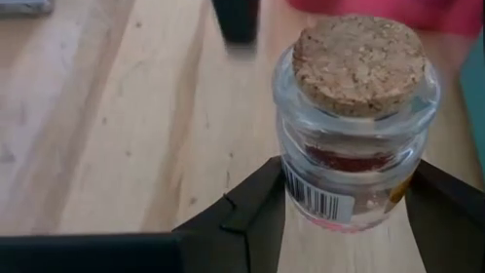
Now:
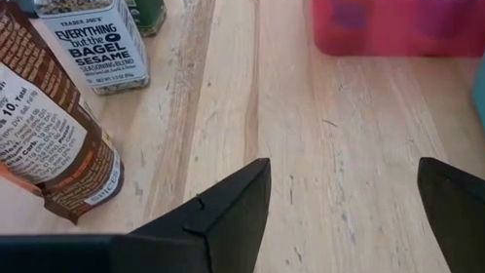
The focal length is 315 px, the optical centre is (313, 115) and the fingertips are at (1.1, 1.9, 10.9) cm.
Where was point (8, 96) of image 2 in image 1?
out of view
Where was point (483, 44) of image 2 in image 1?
[478, 21]
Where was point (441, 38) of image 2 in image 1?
[433, 6]
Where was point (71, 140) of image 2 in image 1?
out of view
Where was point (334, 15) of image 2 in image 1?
out of view
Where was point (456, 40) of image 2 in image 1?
[449, 11]
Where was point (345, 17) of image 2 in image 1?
out of view
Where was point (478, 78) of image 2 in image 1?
[469, 59]
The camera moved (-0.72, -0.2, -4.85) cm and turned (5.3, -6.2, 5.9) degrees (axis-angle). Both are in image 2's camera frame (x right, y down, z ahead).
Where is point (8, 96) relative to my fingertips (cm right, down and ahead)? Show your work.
Same point in image 1: out of view, so can't triangulate
Estimated depth ~ 12.9 cm
Right of the camera ~ -12.7 cm
Down from the camera ~ -0.8 cm
Offset = (right, down, depth) - fingertips = (-12.7, -0.8, 12.9) - (1.1, 1.9, 10.9) = (-13.8, -2.7, 2.0) cm
Would closing now pinch that exact spot? no
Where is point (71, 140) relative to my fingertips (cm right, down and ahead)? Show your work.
Same point in image 1: out of view, so can't triangulate
Estimated depth ~ 16.2 cm
Right of the camera ~ -12.6 cm
Down from the camera ~ 1.3 cm
Offset = (right, down, depth) - fingertips = (-12.6, 1.3, 16.2) - (1.1, 1.9, 10.9) = (-13.7, -0.6, 5.3) cm
Would closing now pinch that exact spot? no
